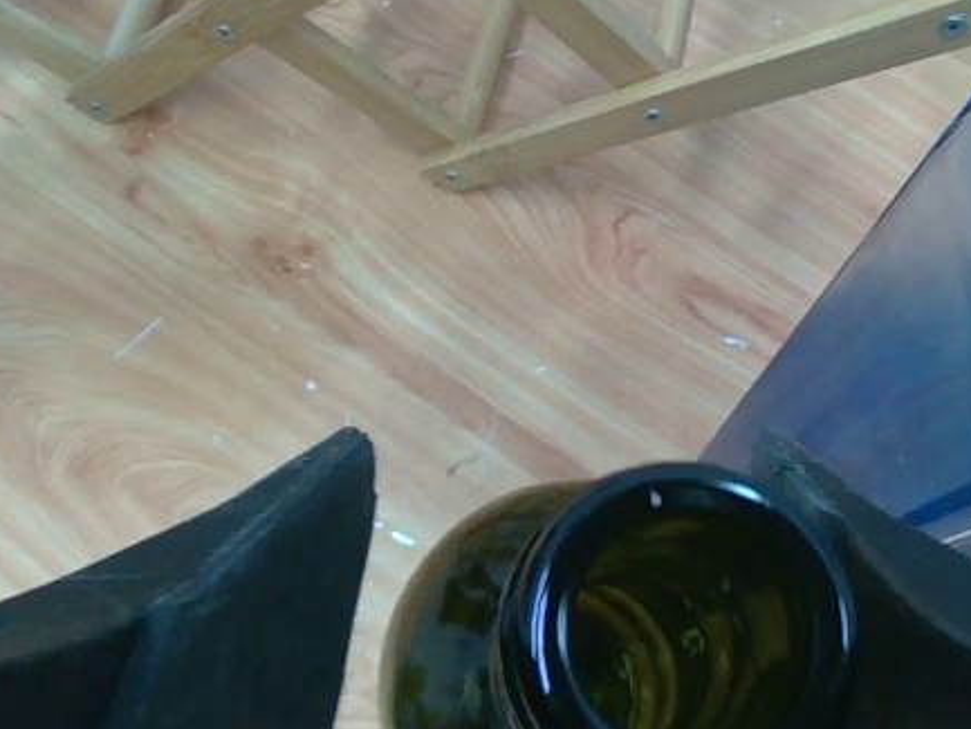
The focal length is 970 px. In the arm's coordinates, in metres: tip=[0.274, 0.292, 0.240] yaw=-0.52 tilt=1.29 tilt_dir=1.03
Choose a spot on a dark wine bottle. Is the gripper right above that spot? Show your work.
Dark wine bottle: at (617, 649)
Spot straight below the gripper: (541, 628)
Gap right in the picture ≈ 0.006 m
Gap up in the picture ≈ -0.032 m
Picture right, in the arm's axes = (cos(yaw), sin(yaw)) = (cos(-0.52), sin(-0.52)) = (0.868, -0.497)
Picture up, in the arm's axes = (-sin(yaw), cos(yaw)) = (0.497, 0.868)
Move = gap right × picture right + gap up × picture up = 0.006 × (0.868, -0.497) + (-0.032) × (0.497, 0.868) = (-0.011, -0.031) m
Goal = tip + move = (0.274, 0.292) + (-0.011, -0.031) = (0.263, 0.261) m
Distance to move = √((-0.011)² + (-0.031)²) = 0.033 m
Lined up (within 0.02 m)? 0.033 ≥ 0.02, so no
